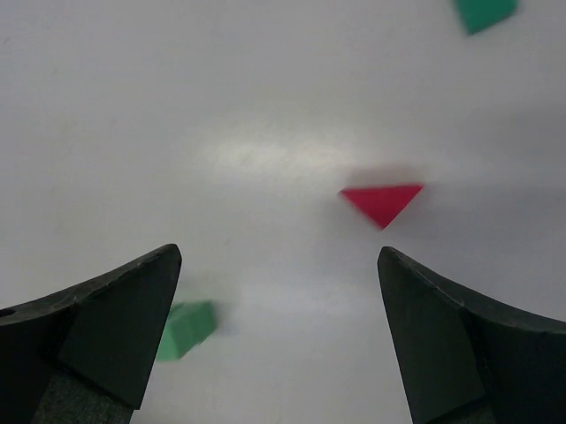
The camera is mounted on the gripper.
How distant is the blurred green block at x=187, y=329 from the red triangular block at x=382, y=201?
approx. 191 millimeters

How distant is the spot at pixel x=382, y=334 from the spot at pixel x=367, y=144?
approx. 156 millimeters

How distant is the spot at pixel x=126, y=51 from the spot at pixel x=273, y=238?
approx. 224 millimeters

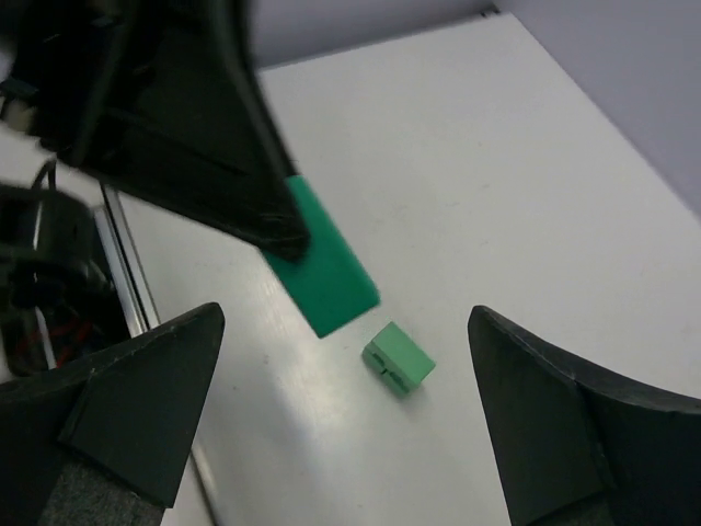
How distant is the small light green notched block at x=398, y=358 from the spot at pixel x=432, y=301?
approx. 113 millimeters

How distant is the held block at x=325, y=266 from the spot at pixel x=337, y=271?
approx. 5 millimeters

How distant is the spot at pixel x=438, y=427 from the spot at pixel x=449, y=100?
approx. 461 millimeters

